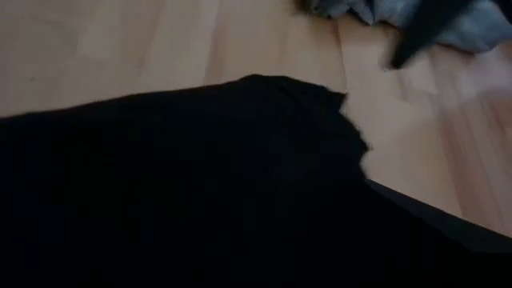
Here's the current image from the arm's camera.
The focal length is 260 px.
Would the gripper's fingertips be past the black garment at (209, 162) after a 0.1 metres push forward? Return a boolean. true
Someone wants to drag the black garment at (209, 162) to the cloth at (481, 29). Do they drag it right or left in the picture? right
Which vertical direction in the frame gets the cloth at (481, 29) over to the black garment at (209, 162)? down
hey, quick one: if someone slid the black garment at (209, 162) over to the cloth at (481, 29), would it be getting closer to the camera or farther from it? farther
